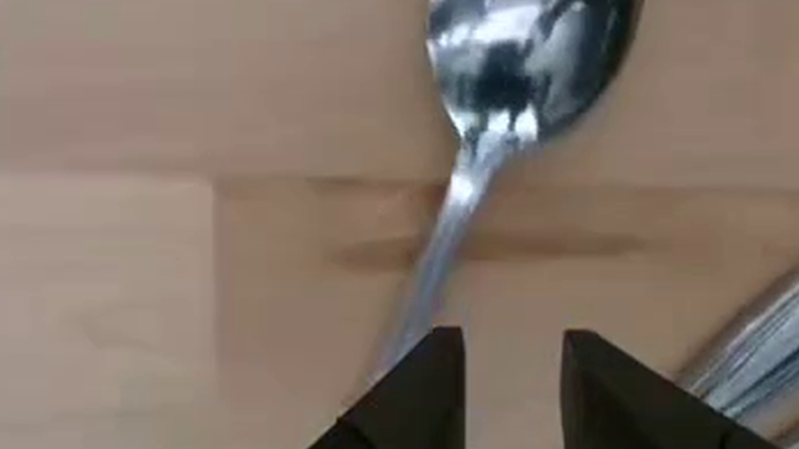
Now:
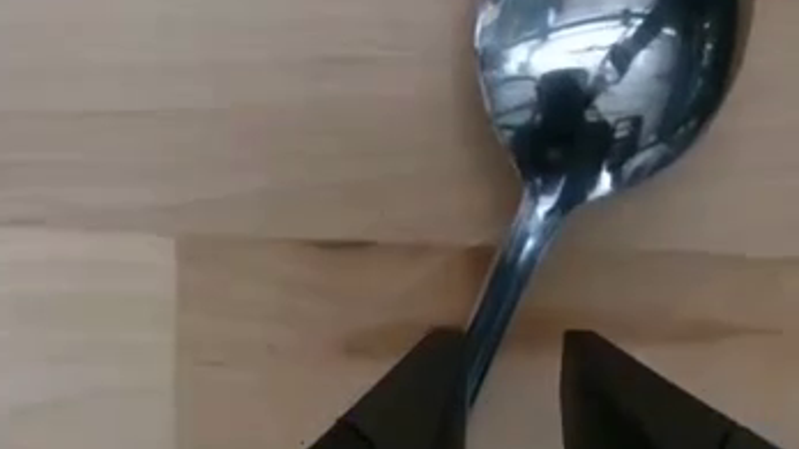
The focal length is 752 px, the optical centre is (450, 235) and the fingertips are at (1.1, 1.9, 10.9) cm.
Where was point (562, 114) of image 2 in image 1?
[496, 76]
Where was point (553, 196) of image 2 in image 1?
[491, 142]
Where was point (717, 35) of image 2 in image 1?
[617, 9]
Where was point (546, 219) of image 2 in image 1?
[482, 161]
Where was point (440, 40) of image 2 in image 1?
[401, 20]
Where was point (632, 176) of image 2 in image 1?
[553, 124]
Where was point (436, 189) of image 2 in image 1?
[401, 138]
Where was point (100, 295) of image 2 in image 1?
[157, 225]
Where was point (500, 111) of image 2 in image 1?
[447, 76]
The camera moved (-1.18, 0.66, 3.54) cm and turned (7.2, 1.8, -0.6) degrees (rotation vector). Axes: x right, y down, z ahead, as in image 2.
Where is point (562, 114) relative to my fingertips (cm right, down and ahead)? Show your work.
Match in image 1: (496, 76)
Lens distortion: small
With the camera's turn undone = (496, 76) rotated by (-7.2, -1.8, 0.6) degrees = (473, 173)
Shift in x = 473 − 562 = -89 px
Pixels from centre = 473 − 450 = 23 px
Depth = (focal length × move right − pixels from centre × move ahead) / shift = (752 × (-1.18) − 23 × 3.54) / (-89) = (-887.36 − 81.42) / (-89) = -968.78 / (-89) = 10.9 cm
Right of the camera = (x − centre x) × depth / focal length = (562 − 450) × 10.9 / 752 = 1.6 cm
Down from the camera = (y − centre y) × depth / focal length = (114 − 235) × 10.9 / 752 = -1.8 cm
From the fingertips = (right, down, depth) − fingertips = (1.6, -1.8, 10.9) − (1.1, 1.9, 10.9) = (0.5, -3.7, 0.0) cm
Between the fingers? no
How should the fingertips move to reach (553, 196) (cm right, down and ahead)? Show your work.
Match in image 1: (491, 142)
Lens distortion: small
With the camera's turn undone = (491, 142) rotated by (-7.2, -1.8, 0.6) degrees = (468, 237)
Shift in x = 468 − 553 = -85 px
Pixels from centre = 468 − 450 = 18 px
Depth = (focal length × move right − pixels from centre × move ahead) / shift = (752 × (-1.18) − 18 × 3.54) / (-85) = (-887.36 − 63.72) / (-85) = -951.08 / (-85) = 11.2 cm
Right of the camera = (x − centre x) × depth / focal length = (553 − 450) × 11.2 / 752 = 1.5 cm
Down from the camera = (y − centre y) × depth / focal length = (196 − 235) × 11.2 / 752 = -0.6 cm
From the fingertips = (right, down, depth) − fingertips = (1.5, -0.6, 11.2) − (1.1, 1.9, 10.9) = (0.4, -2.5, 0.3) cm
Between the fingers? no
